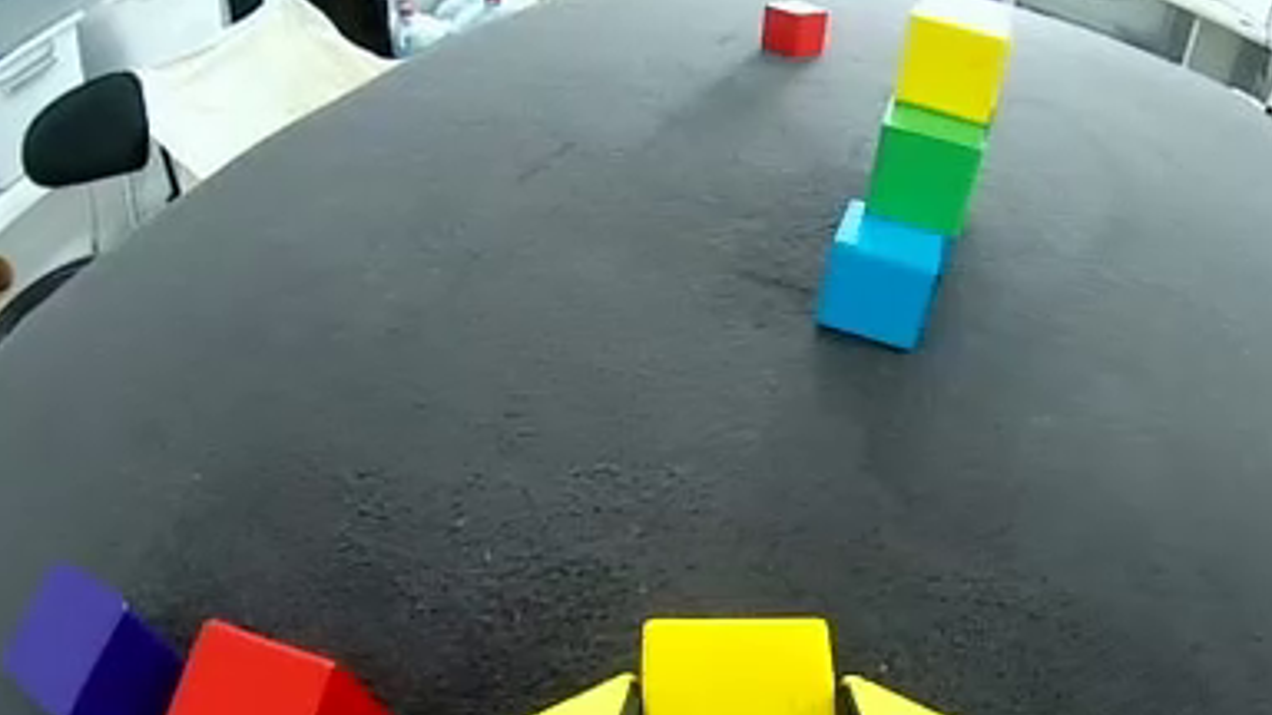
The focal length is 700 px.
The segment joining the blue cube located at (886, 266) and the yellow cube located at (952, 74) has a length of six centimetres.
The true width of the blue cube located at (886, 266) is three centimetres.
